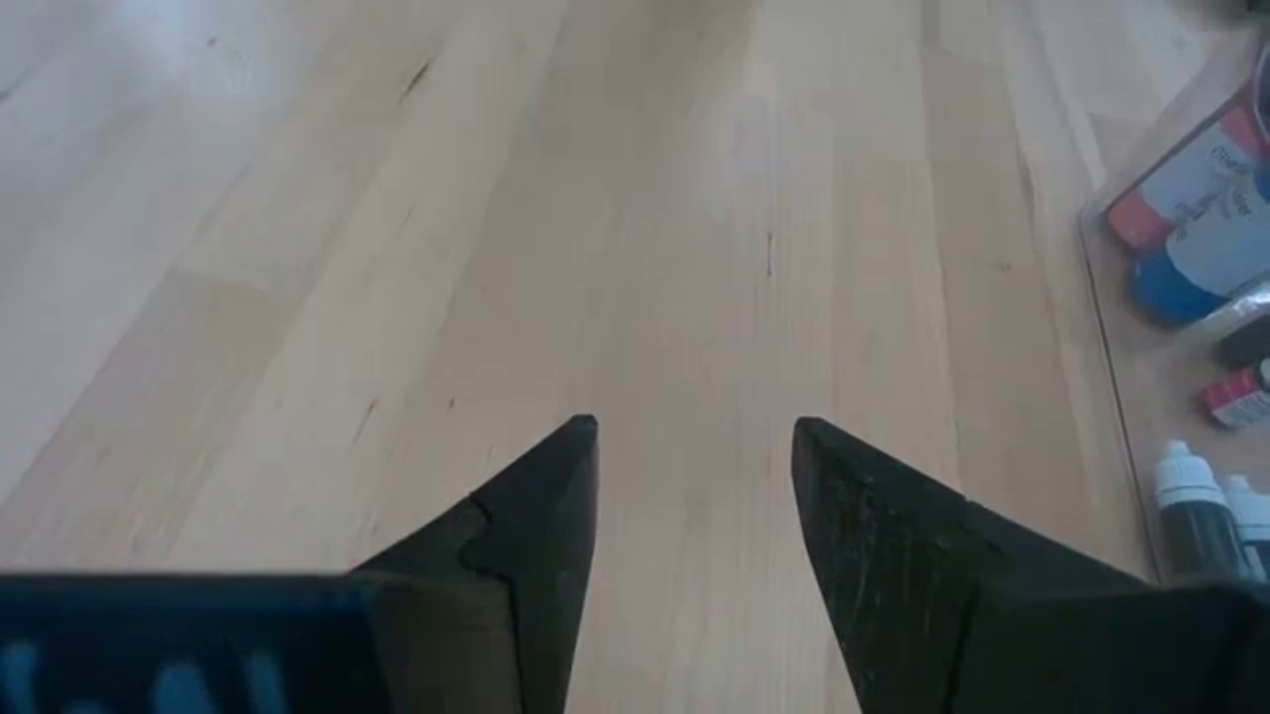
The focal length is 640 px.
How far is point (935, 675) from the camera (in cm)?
6.8
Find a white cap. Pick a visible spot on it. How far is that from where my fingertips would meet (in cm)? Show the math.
Where the fingertips would meet: at (693, 466), depth ≈ 10.9 cm
White cap: at (1183, 473), depth ≈ 20.8 cm
Ahead = object depth - fingertip depth = 20.8 - 10.9 = 9.9 cm
Right of the fingertips ≈ 17.1 cm
Down from the fingertips ≈ 2.0 cm
Straight-line distance = sqrt(ahead^2 + right^2 + down^2) = sqrt(9.9^2 + 17.1^2 + 2.0^2) = 19.9 cm
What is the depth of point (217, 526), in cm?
17.8
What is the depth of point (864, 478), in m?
0.083
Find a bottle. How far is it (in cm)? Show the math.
Pixel: (1211, 258)
Edges: (1191, 220), (1243, 285)
Size in the image = sqrt((1243 - 1191)^2 + (285 - 220)^2) = 83 px
Physical size ≈ 2.9 cm
Distance = focal length * physical size / size in the image = 640 * 2.9 / 83 = 22.4 cm
